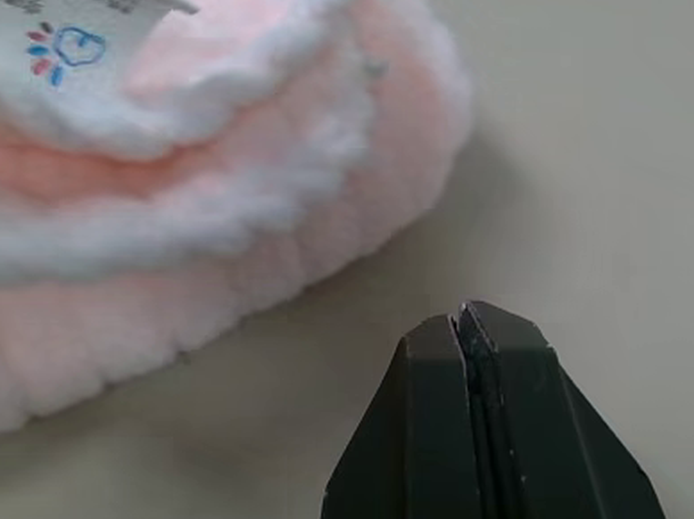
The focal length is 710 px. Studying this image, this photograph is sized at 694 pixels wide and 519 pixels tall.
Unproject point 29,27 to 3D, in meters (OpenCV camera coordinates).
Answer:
(-0.043, -0.031, 0.099)

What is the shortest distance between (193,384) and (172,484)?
0.02m

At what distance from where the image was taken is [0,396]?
0.10 m

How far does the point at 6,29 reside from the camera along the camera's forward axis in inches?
3.87

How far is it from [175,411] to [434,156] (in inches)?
2.39

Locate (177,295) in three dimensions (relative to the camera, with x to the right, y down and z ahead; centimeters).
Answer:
(-2.5, 0.5, 10.9)

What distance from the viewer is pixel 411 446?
0.210 ft

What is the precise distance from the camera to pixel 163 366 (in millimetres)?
112

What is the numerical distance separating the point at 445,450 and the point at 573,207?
9.9cm

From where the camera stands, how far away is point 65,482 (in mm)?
107

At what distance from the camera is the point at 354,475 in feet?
0.21

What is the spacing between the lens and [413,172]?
0.12 meters

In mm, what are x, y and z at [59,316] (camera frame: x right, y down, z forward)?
(-42, 8, 106)

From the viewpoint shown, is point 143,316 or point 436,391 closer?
point 436,391

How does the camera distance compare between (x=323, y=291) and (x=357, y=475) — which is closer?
(x=357, y=475)

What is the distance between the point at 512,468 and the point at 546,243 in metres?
0.09

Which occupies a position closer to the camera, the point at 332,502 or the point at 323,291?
the point at 332,502

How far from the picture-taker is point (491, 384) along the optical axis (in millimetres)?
70

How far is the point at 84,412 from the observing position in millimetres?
109

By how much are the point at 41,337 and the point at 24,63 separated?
39mm

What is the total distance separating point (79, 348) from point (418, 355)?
5.7 centimetres
